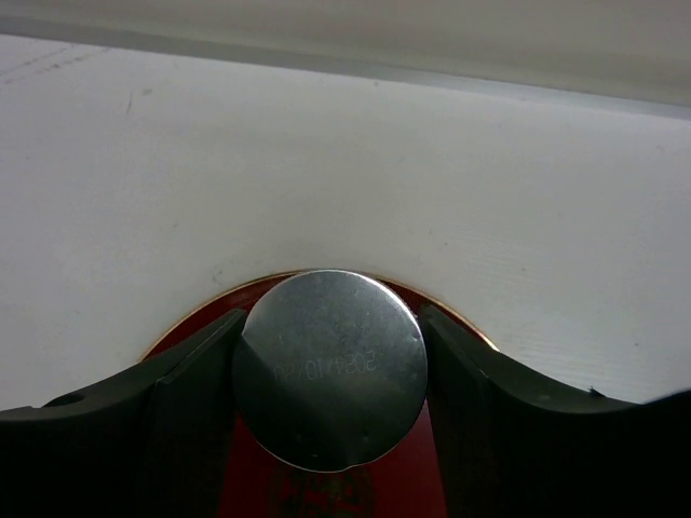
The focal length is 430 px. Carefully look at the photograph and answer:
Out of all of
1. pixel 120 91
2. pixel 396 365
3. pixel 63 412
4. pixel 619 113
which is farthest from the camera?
pixel 120 91

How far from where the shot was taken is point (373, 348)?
129 millimetres

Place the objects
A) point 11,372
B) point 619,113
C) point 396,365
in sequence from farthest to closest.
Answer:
point 619,113 > point 11,372 > point 396,365

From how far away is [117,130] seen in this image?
1.254 ft

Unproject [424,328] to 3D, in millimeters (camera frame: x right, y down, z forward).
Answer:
(24, 20, 129)

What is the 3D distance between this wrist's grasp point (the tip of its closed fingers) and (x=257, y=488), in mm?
190

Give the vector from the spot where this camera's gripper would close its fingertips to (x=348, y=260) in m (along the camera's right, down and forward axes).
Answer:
(0.006, -0.021, 0.183)

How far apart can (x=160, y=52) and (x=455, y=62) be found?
287mm

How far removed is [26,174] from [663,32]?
55.4 cm

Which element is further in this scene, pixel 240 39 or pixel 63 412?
pixel 240 39

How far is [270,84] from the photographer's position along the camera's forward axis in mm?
394

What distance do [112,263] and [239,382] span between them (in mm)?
263

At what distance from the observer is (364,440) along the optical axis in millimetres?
124

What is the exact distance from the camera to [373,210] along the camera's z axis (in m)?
0.346

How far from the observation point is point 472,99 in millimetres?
381

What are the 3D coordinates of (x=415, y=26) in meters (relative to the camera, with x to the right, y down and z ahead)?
(0.062, -0.217, 0.387)

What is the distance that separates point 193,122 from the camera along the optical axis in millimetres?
382

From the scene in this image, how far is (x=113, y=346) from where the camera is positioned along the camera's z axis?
315 millimetres

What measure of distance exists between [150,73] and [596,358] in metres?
0.456

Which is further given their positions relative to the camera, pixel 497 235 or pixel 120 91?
pixel 120 91

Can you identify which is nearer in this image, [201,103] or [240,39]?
[201,103]

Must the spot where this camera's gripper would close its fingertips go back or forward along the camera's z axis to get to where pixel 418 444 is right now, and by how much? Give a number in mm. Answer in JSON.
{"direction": "forward", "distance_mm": 135}

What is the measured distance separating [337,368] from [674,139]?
39.2cm

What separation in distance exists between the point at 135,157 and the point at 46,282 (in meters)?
0.126

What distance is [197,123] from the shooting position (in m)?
0.382

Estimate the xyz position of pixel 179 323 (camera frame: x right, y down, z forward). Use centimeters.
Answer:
(-11.7, 4.2, 29.5)

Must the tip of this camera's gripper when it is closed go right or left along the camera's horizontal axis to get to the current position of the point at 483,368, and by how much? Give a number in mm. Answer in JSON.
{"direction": "right", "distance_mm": 33}
